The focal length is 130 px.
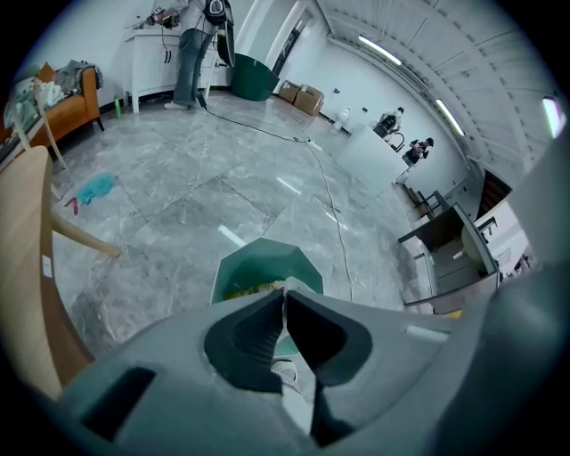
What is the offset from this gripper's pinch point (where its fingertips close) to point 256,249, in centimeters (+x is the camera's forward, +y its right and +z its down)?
(18.8, -7.2, 0.8)

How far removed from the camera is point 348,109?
131.82 inches

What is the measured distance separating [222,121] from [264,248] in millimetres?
1367

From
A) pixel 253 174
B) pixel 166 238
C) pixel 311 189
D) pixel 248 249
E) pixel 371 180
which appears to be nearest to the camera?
pixel 248 249

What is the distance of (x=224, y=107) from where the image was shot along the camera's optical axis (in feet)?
4.118

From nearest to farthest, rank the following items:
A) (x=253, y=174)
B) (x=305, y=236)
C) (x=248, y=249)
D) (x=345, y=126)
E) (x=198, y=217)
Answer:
(x=248, y=249), (x=198, y=217), (x=305, y=236), (x=253, y=174), (x=345, y=126)

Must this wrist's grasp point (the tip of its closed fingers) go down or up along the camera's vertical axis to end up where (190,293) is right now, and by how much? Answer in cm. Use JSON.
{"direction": "down", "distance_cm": 18.8}

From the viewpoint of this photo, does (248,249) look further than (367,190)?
No

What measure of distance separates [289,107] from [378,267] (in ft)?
11.485

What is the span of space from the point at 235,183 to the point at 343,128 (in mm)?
5132

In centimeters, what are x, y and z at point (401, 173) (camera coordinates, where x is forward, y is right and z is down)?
(129.0, 143.7, -61.1)

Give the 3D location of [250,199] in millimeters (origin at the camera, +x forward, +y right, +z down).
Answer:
(693, -177, -121)

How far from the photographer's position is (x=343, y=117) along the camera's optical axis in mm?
3499

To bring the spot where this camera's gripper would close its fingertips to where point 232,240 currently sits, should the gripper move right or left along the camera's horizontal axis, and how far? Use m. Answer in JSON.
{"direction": "left", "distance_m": 0.227}

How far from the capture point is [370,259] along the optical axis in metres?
0.867

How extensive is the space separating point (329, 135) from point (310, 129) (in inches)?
25.43

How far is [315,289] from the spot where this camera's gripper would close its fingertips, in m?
0.212

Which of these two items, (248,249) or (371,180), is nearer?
(248,249)

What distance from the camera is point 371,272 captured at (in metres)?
0.806

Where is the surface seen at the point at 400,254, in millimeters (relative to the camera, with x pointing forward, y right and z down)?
(1142, 1224, 333)

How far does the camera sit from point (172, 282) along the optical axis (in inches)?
14.24

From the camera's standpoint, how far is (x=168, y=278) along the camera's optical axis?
1.190 ft

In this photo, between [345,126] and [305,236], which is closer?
[305,236]

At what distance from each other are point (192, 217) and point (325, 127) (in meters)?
3.502

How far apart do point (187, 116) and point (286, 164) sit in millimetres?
1056

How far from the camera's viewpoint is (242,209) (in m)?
0.640

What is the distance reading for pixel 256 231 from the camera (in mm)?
613
